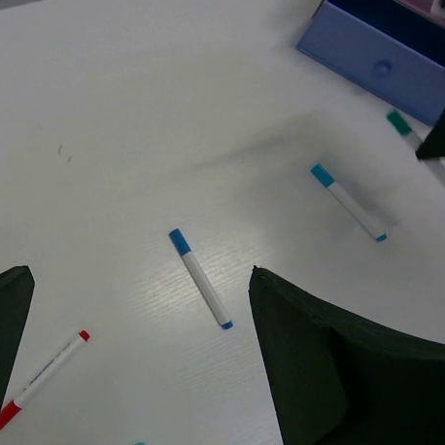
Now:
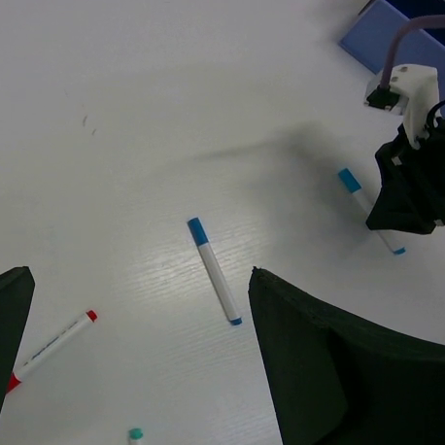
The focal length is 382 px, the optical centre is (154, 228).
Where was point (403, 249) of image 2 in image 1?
[385, 235]
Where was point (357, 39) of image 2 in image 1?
[313, 40]
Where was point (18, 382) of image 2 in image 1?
[18, 409]
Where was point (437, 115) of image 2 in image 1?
moved
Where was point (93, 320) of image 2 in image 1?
[86, 339]
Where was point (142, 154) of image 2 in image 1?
[118, 173]
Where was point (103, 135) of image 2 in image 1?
[79, 160]
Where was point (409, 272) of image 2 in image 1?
[394, 258]
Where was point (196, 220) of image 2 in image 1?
[177, 231]
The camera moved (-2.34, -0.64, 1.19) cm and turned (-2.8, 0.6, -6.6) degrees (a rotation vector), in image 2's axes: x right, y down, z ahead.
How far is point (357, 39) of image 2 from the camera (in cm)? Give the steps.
In image 1: (313, 40)
Lens distortion: small
Corrected for the turn = (313, 40) rotated by (2.8, -0.6, 6.6) degrees = (334, 37)
Disparity in x = 334 − 357 = -23 px
Pixels from centre = 334 − 154 = 180 px
Depth = (focal length × move right − pixels from centre × move ahead) / disparity = (382 × (-2.34) − 180 × 1.19) / (-23) = (-893.88 − 214.2) / (-23) = -1108.08 / (-23) = 48.2 cm
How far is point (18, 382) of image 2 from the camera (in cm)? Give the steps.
In image 1: (18, 409)
Lens distortion: small
Corrected for the turn = (18, 409) rotated by (2.8, -0.6, 6.6) degrees = (-2, 371)
Disparity in x = -2 − 18 = -20 px
Pixels from centre = -2 − 154 = -156 px
Depth = (focal length × move right − pixels from centre × move ahead) / disparity = (382 × (-2.34) − (-156) × 1.19) / (-20) = (-893.88 − (-185.64)) / (-20) = -708.24 / (-20) = 35.4 cm
